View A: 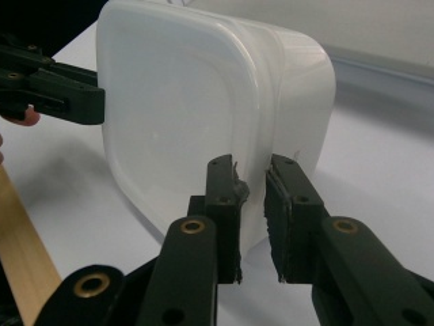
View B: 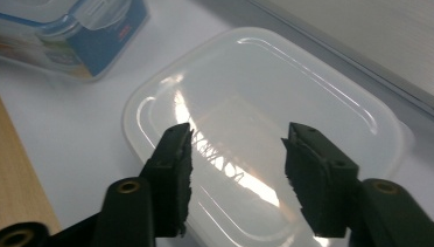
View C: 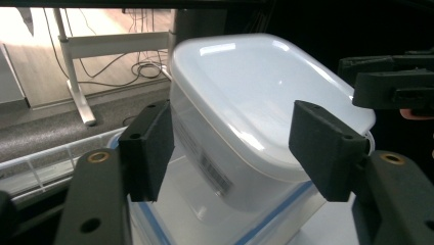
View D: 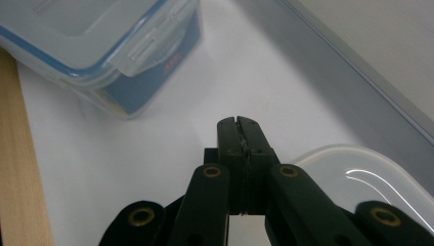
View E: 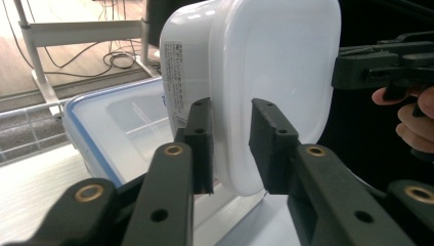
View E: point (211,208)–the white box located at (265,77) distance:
14 cm.
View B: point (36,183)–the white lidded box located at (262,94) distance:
19 cm.
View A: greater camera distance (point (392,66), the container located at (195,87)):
Point (392,66).
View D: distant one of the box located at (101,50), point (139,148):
Point (139,148).
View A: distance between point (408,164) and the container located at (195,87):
13 cm.
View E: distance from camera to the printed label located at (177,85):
16 cm.
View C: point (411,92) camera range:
14 cm.
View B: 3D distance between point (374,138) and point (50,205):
25 cm.
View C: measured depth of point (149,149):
8 cm.
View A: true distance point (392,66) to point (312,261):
18 cm.
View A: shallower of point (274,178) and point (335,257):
Point (335,257).
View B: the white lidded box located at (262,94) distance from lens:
22 cm.
